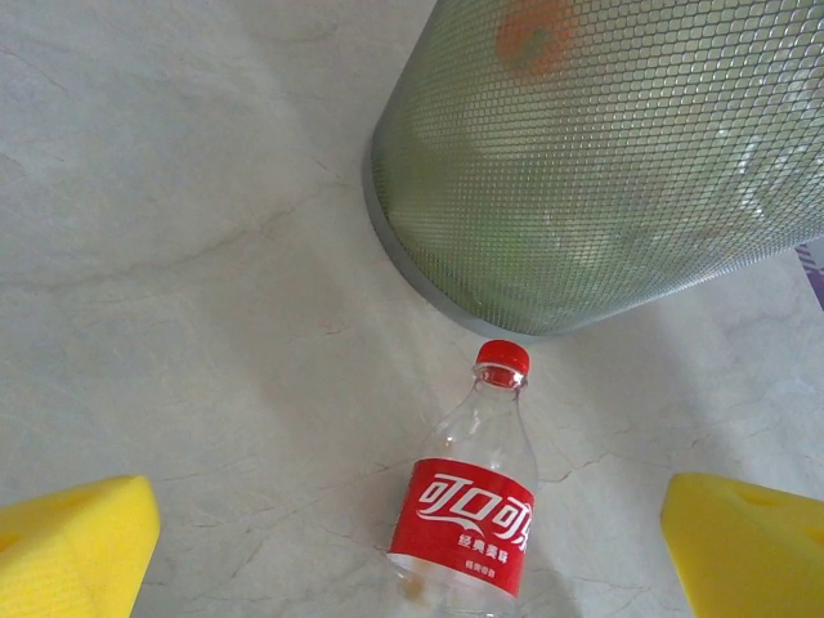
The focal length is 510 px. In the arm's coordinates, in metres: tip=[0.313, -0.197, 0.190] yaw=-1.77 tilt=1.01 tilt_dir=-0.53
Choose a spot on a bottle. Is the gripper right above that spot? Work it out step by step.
Bottle: pixel (461, 531)
Going straight down, the gripper lands at: (233, 542)
Gap right in the image ≈ 0.083 m
Gap up in the image ≈ 0.003 m
Image right, in the arm's axes = (cos(yaw), sin(yaw)) = (cos(-1.77), sin(-1.77)) = (-0.198, -0.980)
Image up, in the arm's axes = (-sin(yaw), cos(yaw)) = (0.980, -0.198)
Move = gap right × image right + gap up × image up = 0.083 × (-0.198, -0.980) + 0.003 × (0.980, -0.198) = (-0.013, -0.082) m
New position = tip + move = (0.313, -0.197) + (-0.013, -0.082) = (0.300, -0.279) m
Length of the move = √((-0.013)² + (-0.082)²) = 0.083 m
Lined up (within 0.02 m)? 0.083 ≥ 0.02, so no
